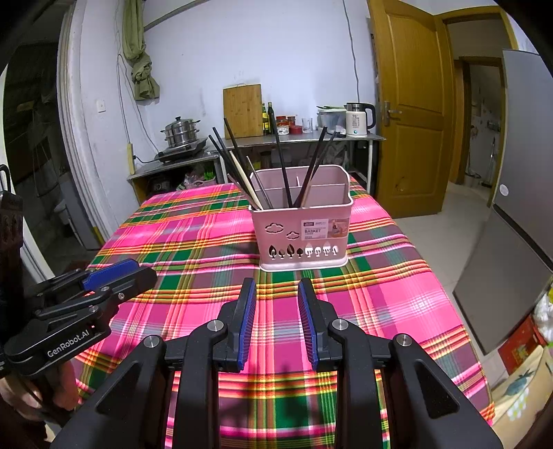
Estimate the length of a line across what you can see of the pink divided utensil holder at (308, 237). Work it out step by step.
Actual span: about 13.7 cm
Edge pixels: (253, 221), (350, 214)
Apparent span = sqrt((350 - 253)^2 + (221 - 214)^2) = 97 px
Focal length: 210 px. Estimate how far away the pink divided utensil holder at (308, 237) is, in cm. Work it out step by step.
Distance = focal length * actual span / apparent span = 210 * 13.7 / 97 = 29.7 cm
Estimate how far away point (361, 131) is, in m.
1.187
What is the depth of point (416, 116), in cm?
116.9
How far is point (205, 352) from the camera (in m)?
0.064
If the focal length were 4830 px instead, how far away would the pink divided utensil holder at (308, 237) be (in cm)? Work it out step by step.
Distance = focal length * actual span / apparent span = 4830 * 13.7 / 97 = 682.2 cm
